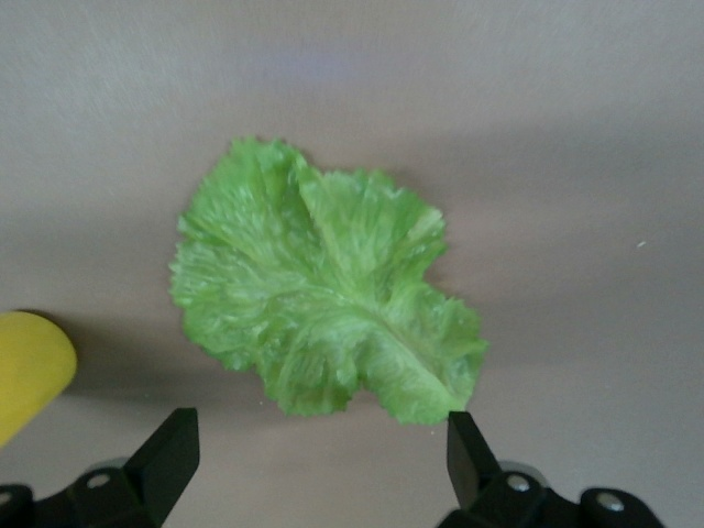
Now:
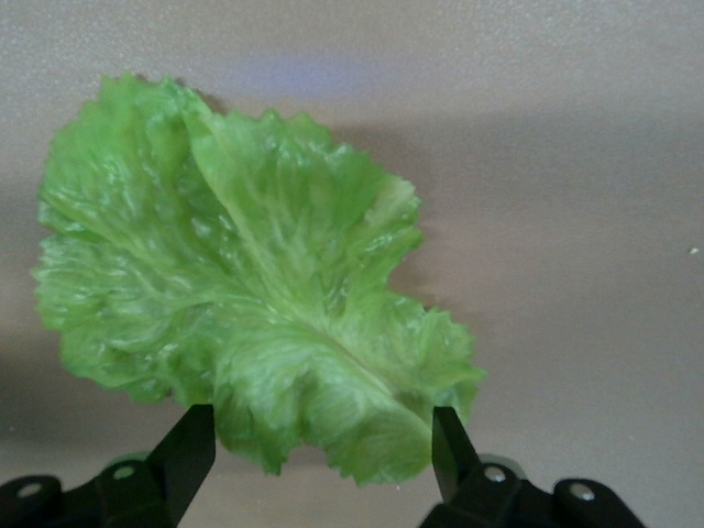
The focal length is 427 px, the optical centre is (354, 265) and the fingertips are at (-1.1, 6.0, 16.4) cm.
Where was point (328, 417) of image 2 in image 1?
[379, 372]
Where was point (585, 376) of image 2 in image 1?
[566, 339]
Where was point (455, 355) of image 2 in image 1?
[467, 331]
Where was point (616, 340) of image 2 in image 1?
[588, 312]
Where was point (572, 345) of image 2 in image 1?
[556, 317]
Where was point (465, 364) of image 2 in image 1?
[474, 337]
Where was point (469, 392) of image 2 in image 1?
[476, 361]
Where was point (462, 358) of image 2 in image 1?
[472, 333]
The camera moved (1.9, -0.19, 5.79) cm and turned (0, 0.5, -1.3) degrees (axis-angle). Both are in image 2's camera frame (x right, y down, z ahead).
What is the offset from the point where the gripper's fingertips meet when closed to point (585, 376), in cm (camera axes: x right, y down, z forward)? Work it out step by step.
In image 1: (566, 339)
Lens distortion: small
With the camera's turn undone = (566, 339) rotated by (0, -0.5, 1.3) degrees = (560, 343)
Parallax in y = 343 - 376 = -33 px
Pixels from centre = 343 - 265 = 78 px
Depth = (focal length * move down - pixels from centre * move ahead) / parallax = (427 * (-0.19) - 78 * 5.79) / (-33) = (-81.13 - 451.62) / (-33) = -532.75 / (-33) = 16.1 cm
Right of the camera: about 8.8 cm
Down from the camera: about 4.3 cm
Offset = (right, down, depth) - fingertips = (8.8, 4.3, 16.1) - (-1.1, 6.0, 16.4) = (9.9, -1.7, -0.3) cm
If I closed now, would that point be between the fingertips? no
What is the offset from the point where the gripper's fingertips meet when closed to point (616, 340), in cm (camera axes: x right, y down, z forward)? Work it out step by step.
In image 1: (588, 312)
Lens distortion: small
With the camera's turn undone = (588, 312) rotated by (0, -0.5, 1.3) degrees = (582, 317)
Parallax in x = 582 - 616 = -34 px
Pixels from centre = 582 - 354 = 228 px
Depth = (focal length * move right - pixels from centre * move ahead) / parallax = (427 * 1.9 - 228 * 5.79) / (-34) = (811.3 - 1320.12) / (-34) = -508.82 / (-34) = 15.0 cm
Right of the camera = (x - centre x) * depth / focal length = (616 - 354) * 15.0 / 427 = 9.2 cm
Down from the camera = (y - centre y) * depth / focal length = (340 - 265) * 15.0 / 427 = 2.6 cm
Offset = (right, down, depth) - fingertips = (9.2, 2.6, 15.0) - (-1.1, 6.0, 16.4) = (10.3, -3.4, -1.4) cm
If I closed now, would that point be between the fingertips? no
